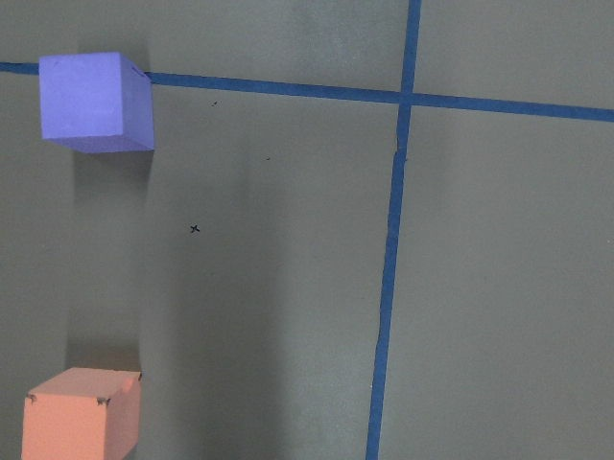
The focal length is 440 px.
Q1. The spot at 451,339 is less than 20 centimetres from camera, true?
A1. nope

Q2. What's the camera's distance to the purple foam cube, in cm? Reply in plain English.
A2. Roughly 31.5 centimetres.

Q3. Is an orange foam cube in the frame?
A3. yep

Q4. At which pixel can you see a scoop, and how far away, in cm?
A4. I can't answer that: there isn't a scoop in the photo.

